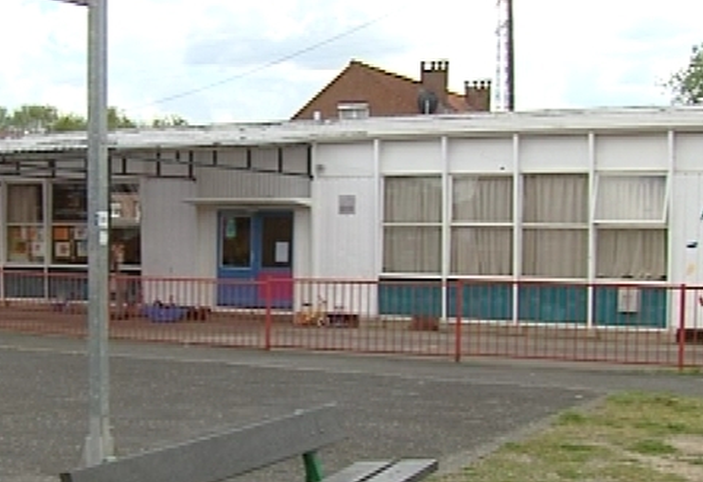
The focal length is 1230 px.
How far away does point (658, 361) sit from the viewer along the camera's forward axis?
1671cm

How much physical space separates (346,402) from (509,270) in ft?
30.6

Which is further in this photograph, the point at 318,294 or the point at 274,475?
the point at 318,294

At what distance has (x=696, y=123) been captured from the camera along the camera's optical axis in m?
19.8

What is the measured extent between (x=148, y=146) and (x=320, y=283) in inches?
169

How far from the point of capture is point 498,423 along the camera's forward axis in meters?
11.5

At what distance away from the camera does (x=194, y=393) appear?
1339 cm

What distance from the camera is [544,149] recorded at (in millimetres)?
21239

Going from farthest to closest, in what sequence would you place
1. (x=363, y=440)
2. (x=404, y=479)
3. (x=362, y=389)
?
(x=362, y=389) > (x=363, y=440) > (x=404, y=479)

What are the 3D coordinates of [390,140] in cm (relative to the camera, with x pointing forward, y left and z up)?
(2235, -69, 182)

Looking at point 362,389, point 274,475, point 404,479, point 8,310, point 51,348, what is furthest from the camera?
point 8,310

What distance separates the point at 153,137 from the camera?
24.5 metres

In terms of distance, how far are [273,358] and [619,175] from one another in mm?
7171

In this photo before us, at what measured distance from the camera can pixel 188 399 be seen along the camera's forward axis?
12.9 metres

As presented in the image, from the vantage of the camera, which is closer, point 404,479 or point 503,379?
point 404,479

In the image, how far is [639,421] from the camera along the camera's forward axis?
38.2 ft

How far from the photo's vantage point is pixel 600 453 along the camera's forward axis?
9.84m

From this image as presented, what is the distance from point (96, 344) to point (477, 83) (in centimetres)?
4502

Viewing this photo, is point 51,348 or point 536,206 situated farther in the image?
point 536,206

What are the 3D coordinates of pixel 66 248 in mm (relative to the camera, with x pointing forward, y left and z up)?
(26530, 6238, -155)

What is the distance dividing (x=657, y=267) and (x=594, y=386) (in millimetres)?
6696

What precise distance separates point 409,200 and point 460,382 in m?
8.12

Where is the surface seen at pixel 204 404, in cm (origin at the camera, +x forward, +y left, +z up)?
(1262, 152, -170)
